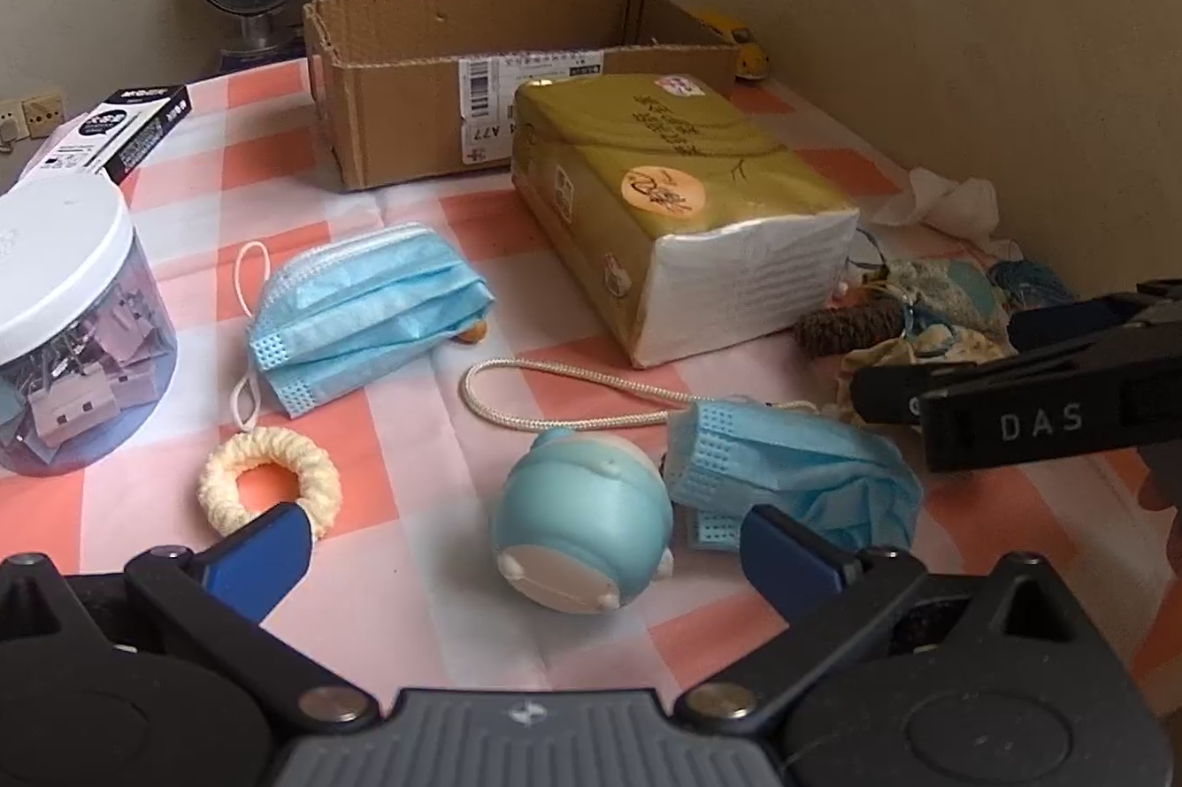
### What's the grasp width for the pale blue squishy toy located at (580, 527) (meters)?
0.045 m

